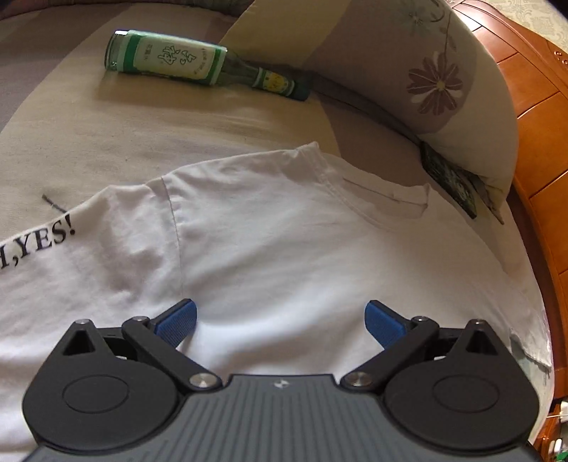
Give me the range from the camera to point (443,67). Around 10.8 inches.
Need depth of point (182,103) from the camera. Point (182,103) sits about 8.4 inches away.
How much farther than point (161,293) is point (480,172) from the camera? Estimated 11.0 inches.
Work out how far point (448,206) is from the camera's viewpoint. The camera is 12.7 inches from point (448,206).
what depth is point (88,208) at Roughly 5.3 inches.
